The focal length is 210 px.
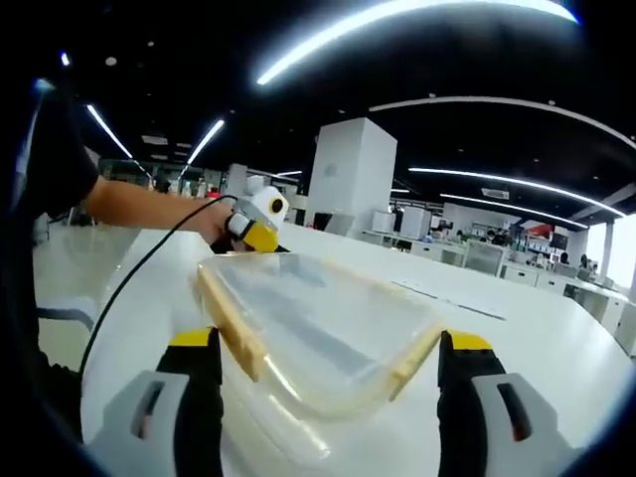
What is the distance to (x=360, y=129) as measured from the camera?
2877 mm

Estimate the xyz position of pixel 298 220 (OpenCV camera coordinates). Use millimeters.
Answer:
(-579, -408, 3916)

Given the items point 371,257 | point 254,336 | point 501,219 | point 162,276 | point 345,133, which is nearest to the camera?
point 254,336

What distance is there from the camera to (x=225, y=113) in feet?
10.258

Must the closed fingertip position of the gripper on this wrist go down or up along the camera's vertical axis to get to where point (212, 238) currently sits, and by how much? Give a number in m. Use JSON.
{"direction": "up", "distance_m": 0.060}

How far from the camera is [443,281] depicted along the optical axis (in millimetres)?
560

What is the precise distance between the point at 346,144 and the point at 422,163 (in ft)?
7.581

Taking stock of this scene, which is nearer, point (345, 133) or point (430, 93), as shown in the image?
point (430, 93)

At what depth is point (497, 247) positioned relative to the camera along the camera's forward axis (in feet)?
4.932

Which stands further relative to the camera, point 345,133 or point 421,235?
point 345,133

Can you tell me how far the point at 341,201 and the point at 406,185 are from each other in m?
2.870

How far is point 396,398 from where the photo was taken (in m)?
0.133

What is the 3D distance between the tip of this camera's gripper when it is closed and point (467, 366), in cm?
8.1

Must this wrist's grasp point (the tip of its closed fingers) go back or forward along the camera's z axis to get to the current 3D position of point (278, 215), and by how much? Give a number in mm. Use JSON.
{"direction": "forward", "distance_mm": 187}

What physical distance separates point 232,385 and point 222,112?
4.413m

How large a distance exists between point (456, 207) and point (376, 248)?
5206mm

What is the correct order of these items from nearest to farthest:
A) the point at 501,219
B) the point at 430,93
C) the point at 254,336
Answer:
the point at 254,336
the point at 430,93
the point at 501,219

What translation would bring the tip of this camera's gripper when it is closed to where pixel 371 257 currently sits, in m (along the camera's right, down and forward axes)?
(0.146, 0.005, 0.653)

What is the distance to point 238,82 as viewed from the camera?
2216mm

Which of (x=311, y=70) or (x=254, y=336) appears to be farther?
(x=311, y=70)

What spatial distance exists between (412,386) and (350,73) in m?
2.869

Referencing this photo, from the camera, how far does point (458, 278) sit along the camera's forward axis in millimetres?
621

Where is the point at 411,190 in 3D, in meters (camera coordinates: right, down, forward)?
(2.177, -1.362, 5.147)

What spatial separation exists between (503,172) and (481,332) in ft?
15.760

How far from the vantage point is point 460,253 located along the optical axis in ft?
6.282

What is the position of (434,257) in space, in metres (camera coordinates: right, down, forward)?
(1.157, 0.177, 2.106)

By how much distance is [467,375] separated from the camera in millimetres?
57
